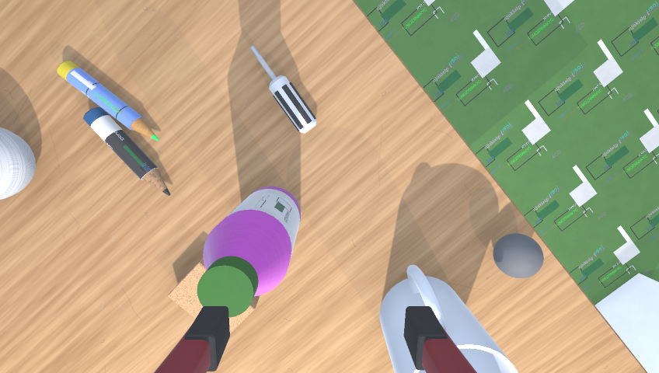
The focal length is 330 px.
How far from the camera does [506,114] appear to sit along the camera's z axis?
122.8 centimetres

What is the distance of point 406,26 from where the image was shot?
1169 millimetres

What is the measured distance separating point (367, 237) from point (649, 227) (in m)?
1.571

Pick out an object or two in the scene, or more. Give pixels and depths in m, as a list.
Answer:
- mug (453, 324): 0.262 m
- screwdriver (288, 99): 0.296 m
- ball (518, 256): 0.304 m
- marker (124, 148): 0.302 m
- bottle (249, 250): 0.198 m

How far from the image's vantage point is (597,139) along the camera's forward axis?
4.100 ft

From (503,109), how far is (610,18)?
473 mm

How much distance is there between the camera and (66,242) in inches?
13.21

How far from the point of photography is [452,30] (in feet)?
3.851

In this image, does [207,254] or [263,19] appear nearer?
[207,254]

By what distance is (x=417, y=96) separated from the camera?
31.6cm

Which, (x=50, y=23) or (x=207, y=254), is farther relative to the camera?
(x=50, y=23)

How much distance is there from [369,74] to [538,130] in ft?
3.915

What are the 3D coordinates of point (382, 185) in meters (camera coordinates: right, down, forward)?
(0.053, -0.001, 0.330)

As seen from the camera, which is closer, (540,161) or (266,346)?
(266,346)

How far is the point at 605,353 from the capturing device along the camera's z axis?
0.367 m

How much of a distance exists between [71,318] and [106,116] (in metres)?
0.219

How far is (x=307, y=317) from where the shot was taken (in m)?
0.354

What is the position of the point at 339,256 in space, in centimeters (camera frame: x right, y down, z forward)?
(1.0, 7.3, 34.3)
